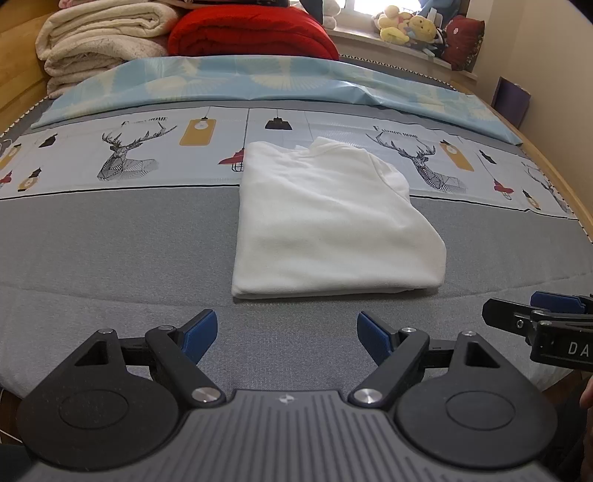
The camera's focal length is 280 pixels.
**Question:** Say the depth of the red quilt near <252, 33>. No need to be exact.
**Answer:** 26 inches

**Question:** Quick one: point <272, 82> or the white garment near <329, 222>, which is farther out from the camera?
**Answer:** point <272, 82>

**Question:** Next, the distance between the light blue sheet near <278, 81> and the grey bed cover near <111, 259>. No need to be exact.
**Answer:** 26 inches

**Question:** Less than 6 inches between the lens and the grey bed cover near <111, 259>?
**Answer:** no

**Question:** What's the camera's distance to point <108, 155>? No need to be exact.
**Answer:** 18 inches

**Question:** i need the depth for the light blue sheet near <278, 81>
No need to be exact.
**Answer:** 27 inches

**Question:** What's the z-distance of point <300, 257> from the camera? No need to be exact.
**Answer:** 12 inches

